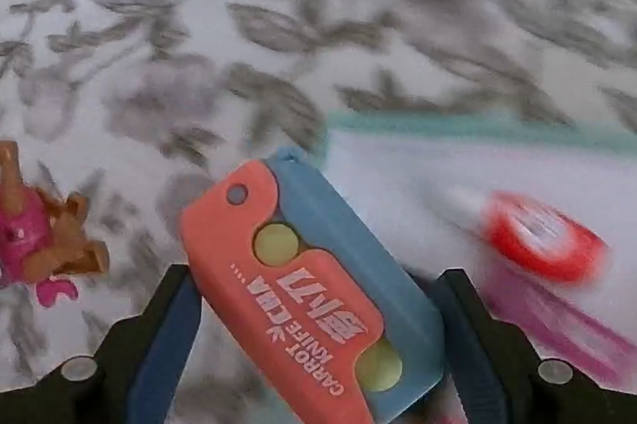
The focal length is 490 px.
Depth of the orange-and-blue toy from the viewer? Answer in inches. Format: JSON
Answer:
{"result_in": 4.1}
What's the actual width across the orange-and-blue toy? Answer in inches. Format: JSON
Answer:
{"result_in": 1.6}
